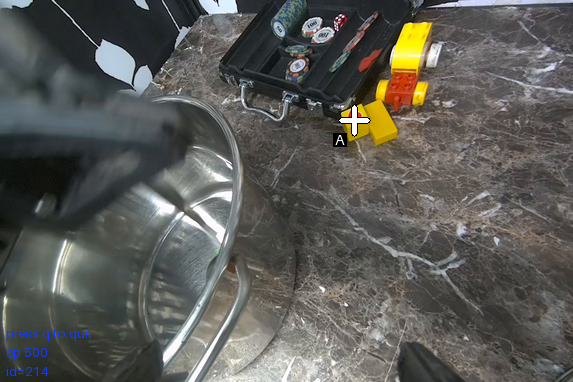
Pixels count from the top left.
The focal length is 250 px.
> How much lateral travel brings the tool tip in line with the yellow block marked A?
right 10.1 cm
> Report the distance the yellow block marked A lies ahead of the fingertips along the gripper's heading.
approximately 28.5 cm
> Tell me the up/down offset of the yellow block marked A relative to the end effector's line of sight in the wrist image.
up 4.4 cm
